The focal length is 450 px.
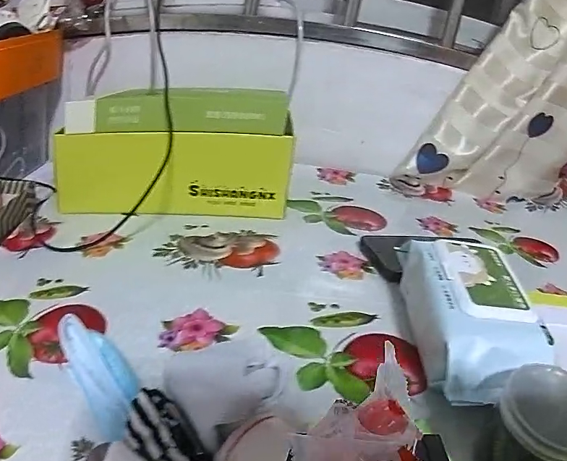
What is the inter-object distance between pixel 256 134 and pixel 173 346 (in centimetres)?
24.2

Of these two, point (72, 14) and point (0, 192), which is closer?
point (0, 192)

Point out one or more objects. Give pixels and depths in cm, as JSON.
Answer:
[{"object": "floral tablecloth", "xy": [192, 277], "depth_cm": 38.2}, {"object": "phone", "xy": [385, 255], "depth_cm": 42.6}, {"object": "wipes pack", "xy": [471, 313], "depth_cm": 26.6}]

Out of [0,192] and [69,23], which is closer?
[0,192]

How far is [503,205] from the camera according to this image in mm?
655

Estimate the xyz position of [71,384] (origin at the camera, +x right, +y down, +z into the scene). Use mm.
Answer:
(-146, 93, 262)

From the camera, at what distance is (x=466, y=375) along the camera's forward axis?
244mm

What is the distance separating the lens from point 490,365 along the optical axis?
9.67 inches

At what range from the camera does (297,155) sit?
2.175ft

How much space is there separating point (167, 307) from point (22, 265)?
173mm

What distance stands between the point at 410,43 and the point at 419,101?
9.0cm

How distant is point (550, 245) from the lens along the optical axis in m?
0.545

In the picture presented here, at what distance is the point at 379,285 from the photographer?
0.398 metres

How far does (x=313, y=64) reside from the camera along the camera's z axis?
0.605 m

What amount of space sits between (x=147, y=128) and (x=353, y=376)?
326 mm

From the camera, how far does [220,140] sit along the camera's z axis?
18.05 inches

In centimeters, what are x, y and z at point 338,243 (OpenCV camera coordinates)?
(5.8, 1.3, 46.6)

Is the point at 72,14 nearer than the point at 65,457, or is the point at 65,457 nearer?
the point at 65,457
